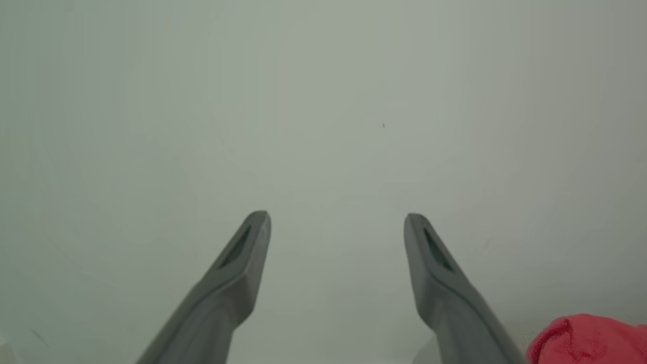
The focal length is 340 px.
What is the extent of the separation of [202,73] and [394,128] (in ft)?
1.179

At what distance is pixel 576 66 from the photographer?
0.546m

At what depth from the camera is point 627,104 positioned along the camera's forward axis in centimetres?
54.6

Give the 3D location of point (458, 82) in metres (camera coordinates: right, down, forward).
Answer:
(0.229, -0.169, 0.580)

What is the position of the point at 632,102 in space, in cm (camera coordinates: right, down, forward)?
(52.1, -13.6, 54.3)

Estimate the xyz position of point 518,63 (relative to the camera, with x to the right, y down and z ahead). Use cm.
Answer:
(32.5, -19.8, 56.0)

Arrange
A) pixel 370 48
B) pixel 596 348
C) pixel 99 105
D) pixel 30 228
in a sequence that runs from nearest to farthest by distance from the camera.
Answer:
pixel 596 348 → pixel 370 48 → pixel 99 105 → pixel 30 228

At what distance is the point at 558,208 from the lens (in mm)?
602

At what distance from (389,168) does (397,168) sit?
0.014 meters

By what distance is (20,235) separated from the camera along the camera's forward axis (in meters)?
0.772

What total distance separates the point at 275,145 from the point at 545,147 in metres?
0.484

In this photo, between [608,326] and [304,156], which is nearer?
[608,326]

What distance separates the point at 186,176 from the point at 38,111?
1.055ft

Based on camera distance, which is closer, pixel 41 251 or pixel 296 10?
pixel 296 10

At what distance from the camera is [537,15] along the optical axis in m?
0.539

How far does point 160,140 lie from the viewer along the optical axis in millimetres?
677

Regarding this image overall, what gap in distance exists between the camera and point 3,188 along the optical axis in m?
0.751

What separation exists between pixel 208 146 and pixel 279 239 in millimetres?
226

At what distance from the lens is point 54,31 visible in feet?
2.150

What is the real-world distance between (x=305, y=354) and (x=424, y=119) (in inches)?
22.18

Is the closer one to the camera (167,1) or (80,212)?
(167,1)

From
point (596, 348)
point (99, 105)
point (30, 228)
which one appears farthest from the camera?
point (30, 228)

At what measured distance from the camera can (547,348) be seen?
0.892ft
